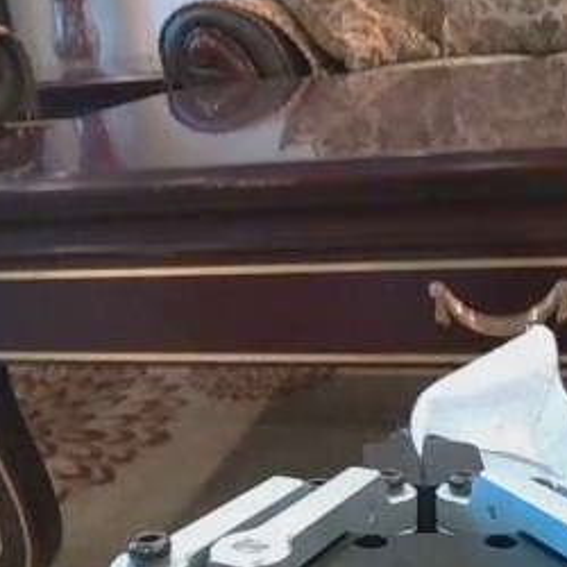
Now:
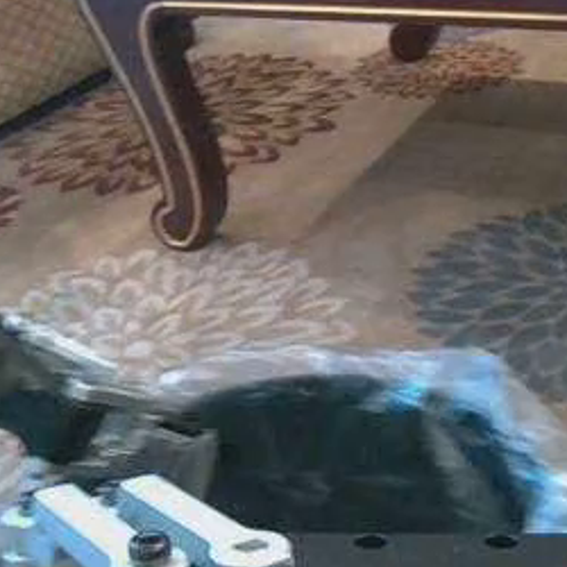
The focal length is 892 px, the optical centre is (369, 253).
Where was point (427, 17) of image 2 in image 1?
[245, 361]
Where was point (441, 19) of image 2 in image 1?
[258, 363]
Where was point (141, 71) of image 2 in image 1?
out of view
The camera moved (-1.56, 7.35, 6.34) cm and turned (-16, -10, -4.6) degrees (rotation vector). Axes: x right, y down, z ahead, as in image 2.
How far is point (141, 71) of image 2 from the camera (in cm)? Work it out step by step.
Match in image 1: out of view, so can't triangulate
Estimated depth: about 100.0 cm
